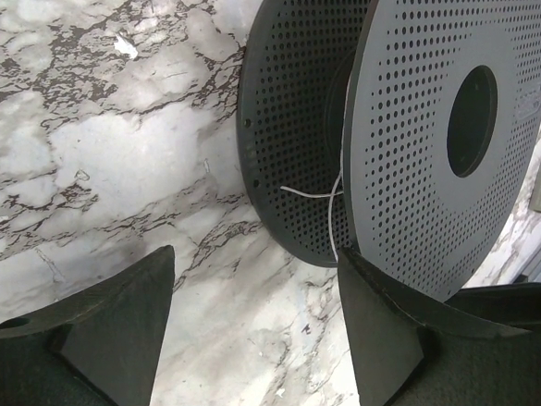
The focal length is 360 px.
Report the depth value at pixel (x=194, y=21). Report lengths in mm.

149

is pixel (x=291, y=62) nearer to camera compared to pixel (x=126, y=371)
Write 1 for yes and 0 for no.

0

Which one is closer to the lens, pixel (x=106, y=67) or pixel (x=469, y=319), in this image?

pixel (x=469, y=319)

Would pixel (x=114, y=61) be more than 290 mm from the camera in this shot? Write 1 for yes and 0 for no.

0

